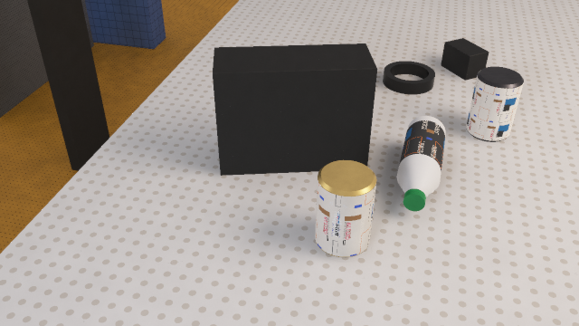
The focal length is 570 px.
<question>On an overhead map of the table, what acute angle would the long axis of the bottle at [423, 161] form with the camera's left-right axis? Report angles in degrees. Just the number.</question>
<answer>74</answer>
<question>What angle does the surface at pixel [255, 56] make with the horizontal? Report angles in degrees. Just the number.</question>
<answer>0</answer>
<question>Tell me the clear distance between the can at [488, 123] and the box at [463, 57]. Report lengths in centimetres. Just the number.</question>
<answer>16.0</answer>
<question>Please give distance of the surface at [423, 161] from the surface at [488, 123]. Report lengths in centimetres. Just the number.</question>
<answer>20.5</answer>
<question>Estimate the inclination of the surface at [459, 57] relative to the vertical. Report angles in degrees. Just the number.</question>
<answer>0</answer>
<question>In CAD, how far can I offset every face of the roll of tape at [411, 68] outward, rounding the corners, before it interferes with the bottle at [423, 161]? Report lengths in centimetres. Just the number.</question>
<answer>18.4</answer>
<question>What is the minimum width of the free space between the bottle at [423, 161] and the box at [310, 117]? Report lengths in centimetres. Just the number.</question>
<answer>5.0</answer>
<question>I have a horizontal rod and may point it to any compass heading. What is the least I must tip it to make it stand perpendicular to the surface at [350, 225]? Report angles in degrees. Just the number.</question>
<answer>0</answer>
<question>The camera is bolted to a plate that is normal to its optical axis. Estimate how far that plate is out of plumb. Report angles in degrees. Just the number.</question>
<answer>35</answer>
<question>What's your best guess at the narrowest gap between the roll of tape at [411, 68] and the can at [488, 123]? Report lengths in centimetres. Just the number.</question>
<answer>12.8</answer>
